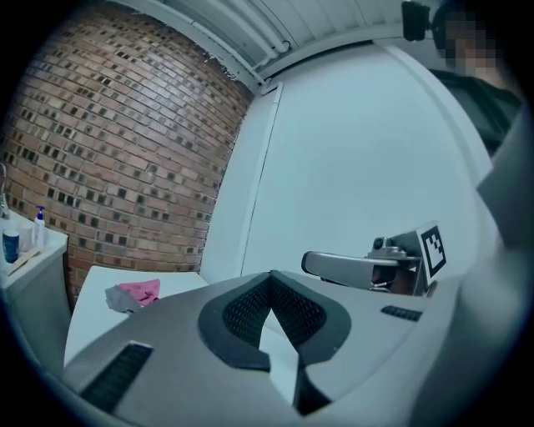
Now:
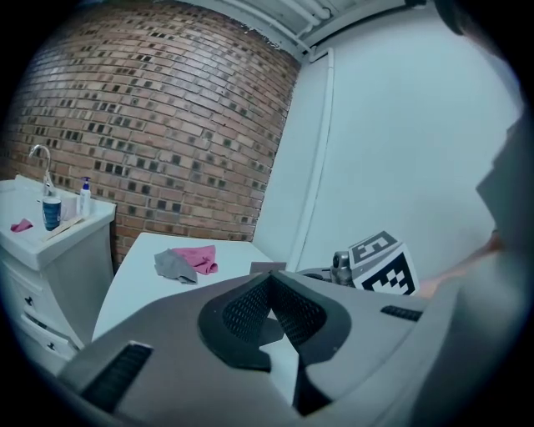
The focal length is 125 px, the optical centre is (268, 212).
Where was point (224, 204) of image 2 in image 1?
[168, 236]
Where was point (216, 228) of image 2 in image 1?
[161, 260]
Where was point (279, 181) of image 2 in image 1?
[222, 212]
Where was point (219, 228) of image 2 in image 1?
[165, 259]
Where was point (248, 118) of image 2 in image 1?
[193, 151]
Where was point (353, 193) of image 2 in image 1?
[278, 226]
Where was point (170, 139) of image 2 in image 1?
[117, 172]
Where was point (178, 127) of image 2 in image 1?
[125, 160]
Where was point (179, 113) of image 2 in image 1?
[128, 145]
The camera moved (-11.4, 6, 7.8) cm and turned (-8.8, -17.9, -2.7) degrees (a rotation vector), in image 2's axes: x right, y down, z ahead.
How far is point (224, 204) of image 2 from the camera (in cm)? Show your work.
Same point in image 1: (168, 236)
Lens distortion: too large to triangulate
Depth by eye ≈ 73.2 cm
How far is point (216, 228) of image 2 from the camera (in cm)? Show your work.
Same point in image 1: (161, 260)
Lens distortion: too large to triangulate
Depth by eye ≈ 73.3 cm
